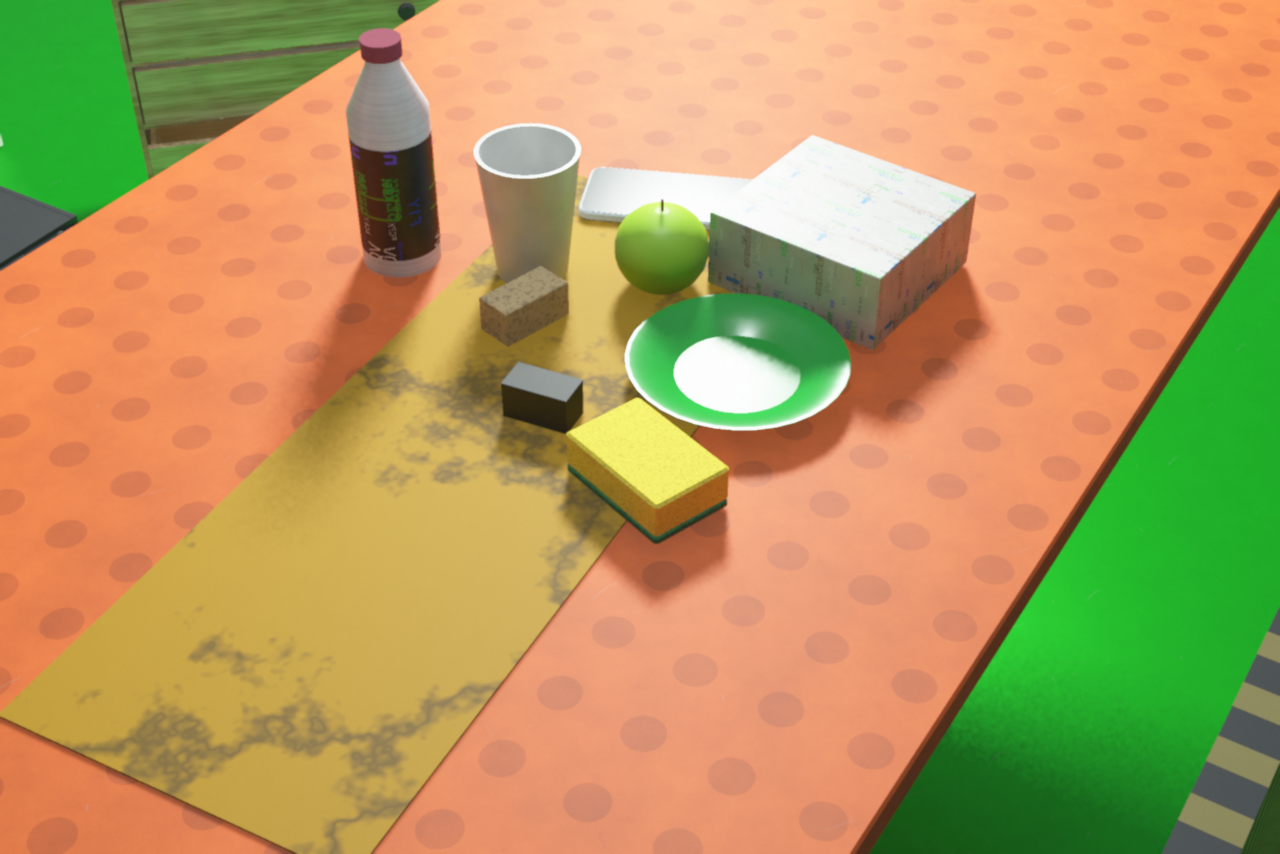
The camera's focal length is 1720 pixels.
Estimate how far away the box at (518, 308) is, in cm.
125.9
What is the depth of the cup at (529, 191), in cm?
131.1
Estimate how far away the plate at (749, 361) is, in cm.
121.3
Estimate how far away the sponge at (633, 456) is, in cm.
116.6
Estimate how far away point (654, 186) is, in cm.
140.9
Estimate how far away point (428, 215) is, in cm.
130.6
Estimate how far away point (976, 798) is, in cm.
195.6
